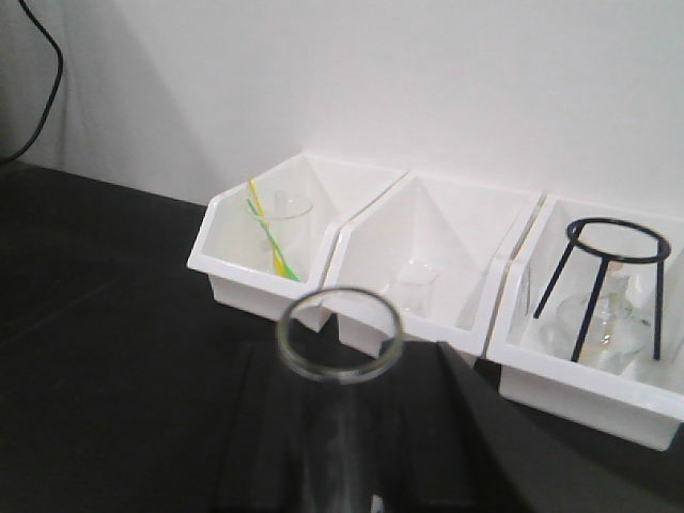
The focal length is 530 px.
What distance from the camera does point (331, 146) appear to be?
0.693 m

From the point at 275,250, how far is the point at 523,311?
273mm

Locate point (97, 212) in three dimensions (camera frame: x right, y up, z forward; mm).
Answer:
(-374, 41, 815)

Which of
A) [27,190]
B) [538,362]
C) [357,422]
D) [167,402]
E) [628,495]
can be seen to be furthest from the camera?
[27,190]

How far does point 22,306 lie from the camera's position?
1.931 feet

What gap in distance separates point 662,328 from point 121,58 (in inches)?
30.98

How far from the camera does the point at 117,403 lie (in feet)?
1.500

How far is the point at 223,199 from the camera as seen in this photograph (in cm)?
57.1

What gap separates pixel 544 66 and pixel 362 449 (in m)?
0.536

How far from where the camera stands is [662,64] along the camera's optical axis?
19.48 inches

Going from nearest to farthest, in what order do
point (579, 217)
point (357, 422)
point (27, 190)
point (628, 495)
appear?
point (628, 495) < point (357, 422) < point (579, 217) < point (27, 190)

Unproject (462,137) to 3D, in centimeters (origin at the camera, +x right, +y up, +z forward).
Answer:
(13.9, 11.7, 60.9)

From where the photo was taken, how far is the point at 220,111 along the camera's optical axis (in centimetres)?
75.5

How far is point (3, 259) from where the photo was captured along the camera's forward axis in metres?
0.684

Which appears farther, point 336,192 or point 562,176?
point 336,192

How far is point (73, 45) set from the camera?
0.837 m

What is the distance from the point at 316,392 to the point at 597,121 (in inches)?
21.27

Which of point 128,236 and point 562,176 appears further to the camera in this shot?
point 128,236

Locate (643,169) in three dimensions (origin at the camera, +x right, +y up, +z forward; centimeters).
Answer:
(30.6, 7.0, 53.7)

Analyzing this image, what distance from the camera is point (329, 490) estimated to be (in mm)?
92

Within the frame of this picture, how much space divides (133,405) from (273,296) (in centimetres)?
16.1

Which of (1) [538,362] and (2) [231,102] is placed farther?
(2) [231,102]

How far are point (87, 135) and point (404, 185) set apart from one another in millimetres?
596
